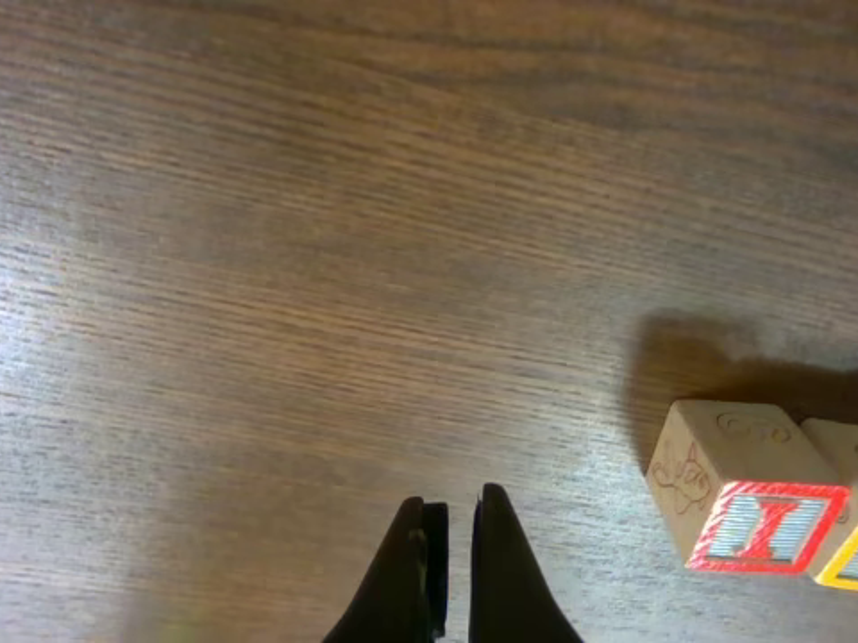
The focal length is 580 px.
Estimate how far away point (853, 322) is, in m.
0.142
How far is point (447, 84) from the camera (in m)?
0.115
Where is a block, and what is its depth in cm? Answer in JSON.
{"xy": [749, 493], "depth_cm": 12.8}
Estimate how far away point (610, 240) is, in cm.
13.1
